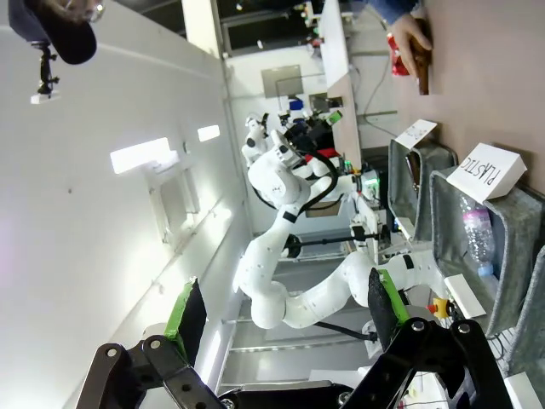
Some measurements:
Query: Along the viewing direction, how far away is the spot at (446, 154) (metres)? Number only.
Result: 0.573
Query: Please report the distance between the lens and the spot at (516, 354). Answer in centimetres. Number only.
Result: 26.7
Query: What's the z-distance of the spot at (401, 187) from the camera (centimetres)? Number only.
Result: 82.6
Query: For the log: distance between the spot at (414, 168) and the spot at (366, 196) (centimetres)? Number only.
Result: 105.1
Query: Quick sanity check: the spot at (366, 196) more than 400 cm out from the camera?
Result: No
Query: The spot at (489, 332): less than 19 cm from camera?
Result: No
